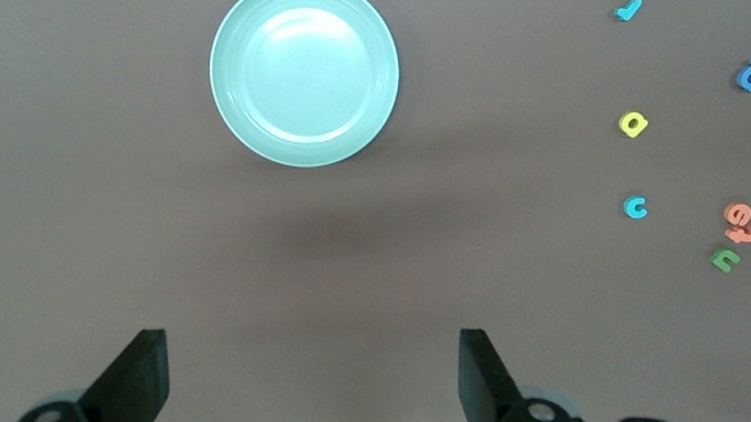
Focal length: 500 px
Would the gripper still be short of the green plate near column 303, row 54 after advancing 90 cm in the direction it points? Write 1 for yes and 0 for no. 0
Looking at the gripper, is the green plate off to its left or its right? left
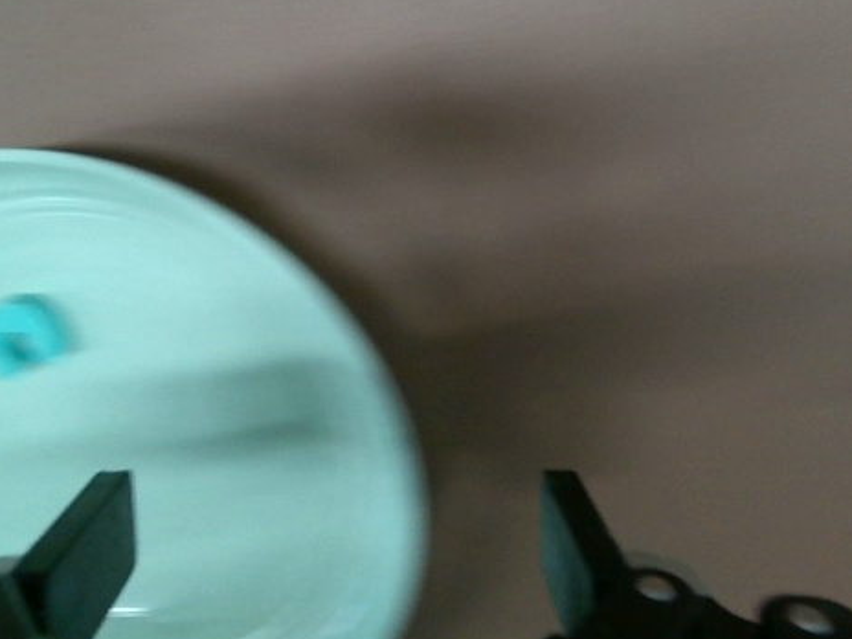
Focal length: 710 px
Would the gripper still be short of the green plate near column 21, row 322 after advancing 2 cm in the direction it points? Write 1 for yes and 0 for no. 1
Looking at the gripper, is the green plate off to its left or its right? left
